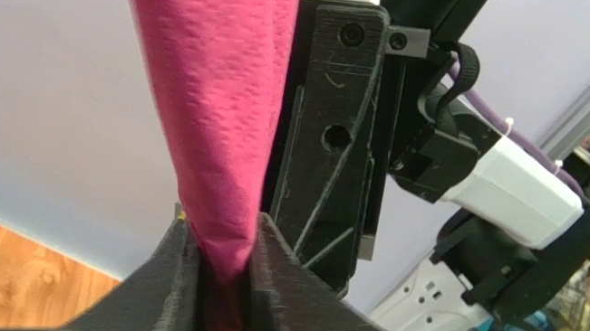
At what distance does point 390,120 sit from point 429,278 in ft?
1.163

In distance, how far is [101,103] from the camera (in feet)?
2.348

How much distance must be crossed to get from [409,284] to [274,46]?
0.491m

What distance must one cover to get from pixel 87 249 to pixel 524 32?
640 mm

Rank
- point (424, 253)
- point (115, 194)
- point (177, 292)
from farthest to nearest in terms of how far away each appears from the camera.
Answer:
point (424, 253), point (115, 194), point (177, 292)

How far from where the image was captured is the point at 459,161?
1.086ft

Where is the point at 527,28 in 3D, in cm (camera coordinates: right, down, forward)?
(28.6, -17.1, 76.2)

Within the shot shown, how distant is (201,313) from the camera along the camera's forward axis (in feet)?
0.385

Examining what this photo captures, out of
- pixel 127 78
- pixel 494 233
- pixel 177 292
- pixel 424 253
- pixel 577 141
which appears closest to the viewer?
pixel 177 292

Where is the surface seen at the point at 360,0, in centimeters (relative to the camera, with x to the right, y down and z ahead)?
(2.2, -5.8, 20.8)

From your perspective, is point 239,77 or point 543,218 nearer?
point 239,77

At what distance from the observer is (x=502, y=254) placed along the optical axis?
1.702ft

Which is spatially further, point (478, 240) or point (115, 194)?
point (115, 194)

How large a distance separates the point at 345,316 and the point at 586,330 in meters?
4.285

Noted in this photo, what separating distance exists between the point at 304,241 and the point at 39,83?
0.602 meters

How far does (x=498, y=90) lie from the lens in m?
0.797

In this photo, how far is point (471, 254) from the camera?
0.533m

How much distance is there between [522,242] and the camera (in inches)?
19.52

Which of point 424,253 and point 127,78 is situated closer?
point 127,78

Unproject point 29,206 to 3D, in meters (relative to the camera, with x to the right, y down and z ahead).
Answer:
(-0.360, 0.056, 0.762)

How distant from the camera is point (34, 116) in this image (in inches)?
27.88

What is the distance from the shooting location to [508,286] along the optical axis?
1.679 ft

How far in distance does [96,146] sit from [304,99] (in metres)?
0.610
